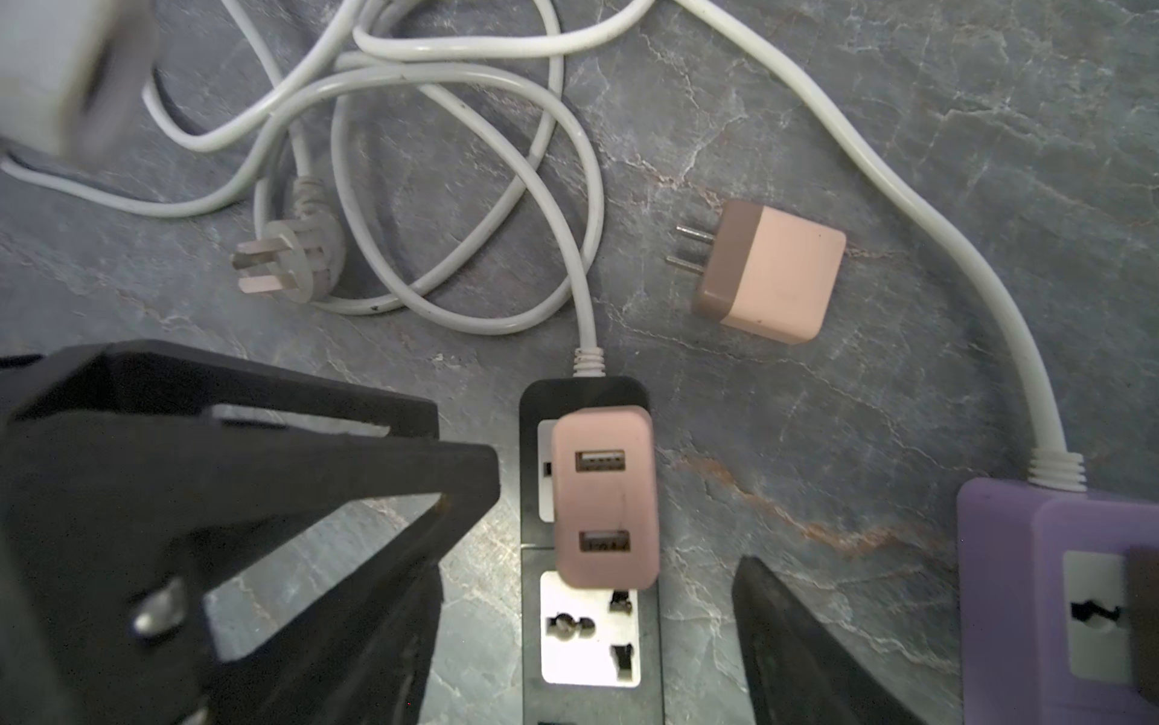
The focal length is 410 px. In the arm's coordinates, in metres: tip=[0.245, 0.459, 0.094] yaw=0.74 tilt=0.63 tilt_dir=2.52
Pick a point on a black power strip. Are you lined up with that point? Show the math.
Black power strip: pixel (589, 633)
Going straight down, the gripper lands at: (584, 572)
Error right in the image ≈ -0.005 m
Error up in the image ≈ -0.035 m
Image right, in the arm's axes = (cos(yaw), sin(yaw)) = (cos(0.74), sin(0.74)) = (0.738, 0.674)
Image up, in the arm's axes = (-sin(yaw), cos(yaw)) = (-0.674, 0.738)
Move = error right · image right + error up · image up = -0.005 · (0.738, 0.674) + (-0.035) · (-0.674, 0.738) = (0.020, -0.029) m
Target = tip + move = (0.245, 0.459) + (0.020, -0.029) = (0.265, 0.430) m
Distance to move = √(0.020² + (-0.029)²) = 0.035 m
Lined up (within 0.02 m)? 0.035 ≥ 0.02, so no
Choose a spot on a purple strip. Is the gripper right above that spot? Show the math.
Purple strip: pixel (1016, 565)
Going straight down, the gripper lands at: (584, 572)
Error right in the image ≈ 0.131 m
Error up in the image ≈ -0.010 m
Image right, in the arm's axes = (cos(yaw), sin(yaw)) = (cos(0.74), sin(0.74)) = (0.738, 0.674)
Image up, in the arm's axes = (-sin(yaw), cos(yaw)) = (-0.674, 0.738)
Move = error right · image right + error up · image up = 0.131 · (0.738, 0.674) + (-0.010) · (-0.674, 0.738) = (0.103, 0.081) m
Target = tip + move = (0.245, 0.459) + (0.103, 0.081) = (0.348, 0.540) m
Distance to move = √(0.103² + 0.081²) = 0.131 m
Lined up (within 0.02 m)? 0.131 ≥ 0.02, so no
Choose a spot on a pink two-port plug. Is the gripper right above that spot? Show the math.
Pink two-port plug: pixel (605, 496)
Going straight down, the gripper lands at: (584, 572)
Error right in the image ≈ 0.006 m
Error up in the image ≈ 0.017 m
Image right, in the arm's axes = (cos(yaw), sin(yaw)) = (cos(0.74), sin(0.74)) = (0.738, 0.674)
Image up, in the arm's axes = (-sin(yaw), cos(yaw)) = (-0.674, 0.738)
Move = error right · image right + error up · image up = 0.006 · (0.738, 0.674) + 0.017 · (-0.674, 0.738) = (-0.007, 0.017) m
Target = tip + move = (0.245, 0.459) + (-0.007, 0.017) = (0.238, 0.476) m
Distance to move = √((-0.007)² + 0.017²) = 0.018 m
Lined up (within 0.02 m)? 0.018 < 0.02, so yes
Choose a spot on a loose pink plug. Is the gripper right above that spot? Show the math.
Loose pink plug: pixel (771, 277)
Going straight down, the gripper lands at: (584, 572)
Error right in the image ≈ 0.063 m
Error up in the image ≈ 0.082 m
Image right, in the arm's axes = (cos(yaw), sin(yaw)) = (cos(0.74), sin(0.74)) = (0.738, 0.674)
Image up, in the arm's axes = (-sin(yaw), cos(yaw)) = (-0.674, 0.738)
Move = error right · image right + error up · image up = 0.063 · (0.738, 0.674) + 0.082 · (-0.674, 0.738) = (-0.009, 0.103) m
Target = tip + move = (0.245, 0.459) + (-0.009, 0.103) = (0.236, 0.562) m
Distance to move = √((-0.009)² + 0.103²) = 0.103 m
Lined up (within 0.02 m)? 0.103 ≥ 0.02, so no
